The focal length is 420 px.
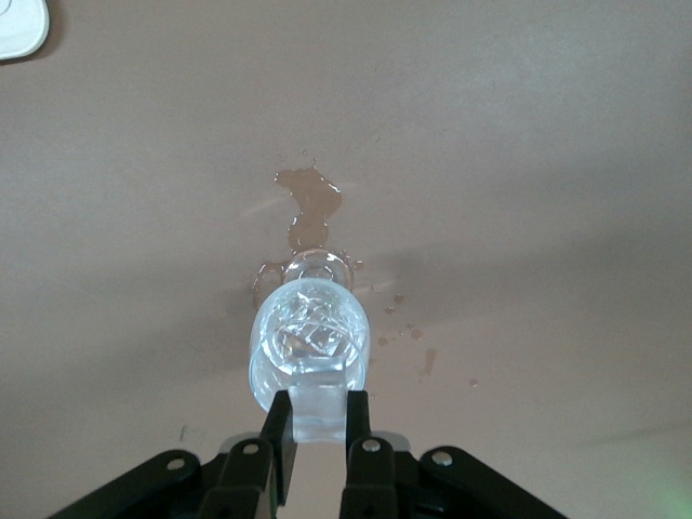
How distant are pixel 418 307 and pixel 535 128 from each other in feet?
0.673

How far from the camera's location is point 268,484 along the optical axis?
110mm

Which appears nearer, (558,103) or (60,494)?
(558,103)

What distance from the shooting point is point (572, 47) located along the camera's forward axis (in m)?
0.379

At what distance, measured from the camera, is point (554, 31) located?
0.376 m

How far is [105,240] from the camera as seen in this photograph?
1.311 feet

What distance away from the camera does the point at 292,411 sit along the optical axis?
0.149 m

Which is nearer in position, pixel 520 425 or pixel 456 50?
pixel 456 50

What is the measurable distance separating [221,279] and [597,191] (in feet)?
1.246

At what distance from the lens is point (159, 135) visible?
15.02 inches

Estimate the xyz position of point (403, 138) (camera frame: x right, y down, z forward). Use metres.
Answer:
(0.052, -0.114, 0.391)

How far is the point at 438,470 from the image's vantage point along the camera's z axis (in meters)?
0.104

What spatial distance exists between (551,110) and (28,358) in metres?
0.571

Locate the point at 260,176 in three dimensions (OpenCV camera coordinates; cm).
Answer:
(-8.3, -7.9, 39.3)

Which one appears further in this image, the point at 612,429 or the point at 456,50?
the point at 612,429

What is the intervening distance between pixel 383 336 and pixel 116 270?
27.2 centimetres

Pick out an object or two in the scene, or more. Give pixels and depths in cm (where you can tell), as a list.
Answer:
- clear tumbler [308, 351]
- small wet spill [308, 205]: 40.0 cm

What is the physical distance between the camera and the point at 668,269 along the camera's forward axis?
42.7cm
